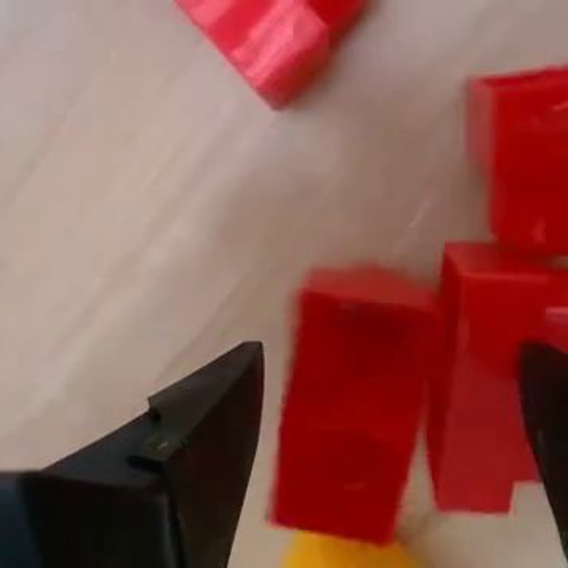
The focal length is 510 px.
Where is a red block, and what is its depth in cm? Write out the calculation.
Position in the image: (369, 349)
Edges: (288, 392), (422, 412)
Apparent size = √((422 - 288)² + (412 - 392)²) = 135 px
True size ≈ 3.3 cm
Depth = focal length × true size / apparent size = 510 × 3.3 / 135 = 12.5 cm
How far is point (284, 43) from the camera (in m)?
0.103
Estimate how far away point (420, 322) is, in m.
0.113
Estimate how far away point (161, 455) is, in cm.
6.1
